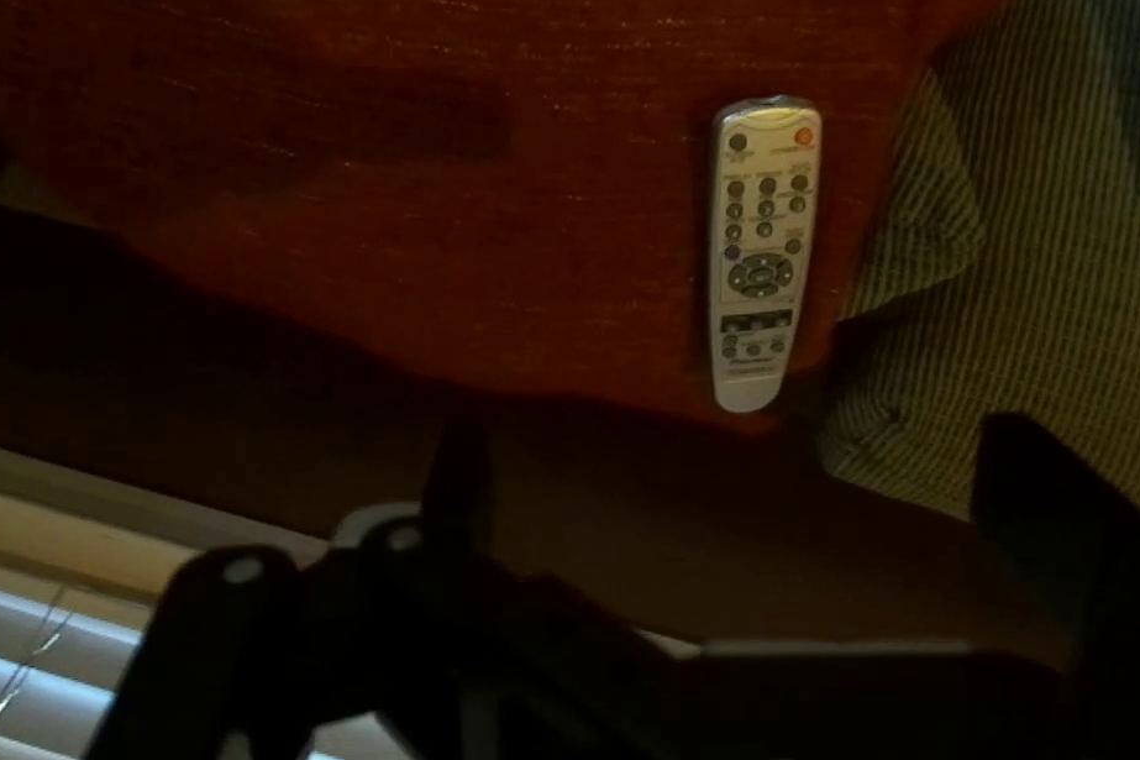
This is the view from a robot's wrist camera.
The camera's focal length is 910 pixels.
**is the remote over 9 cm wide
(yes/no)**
no

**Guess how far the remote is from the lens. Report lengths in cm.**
37.8

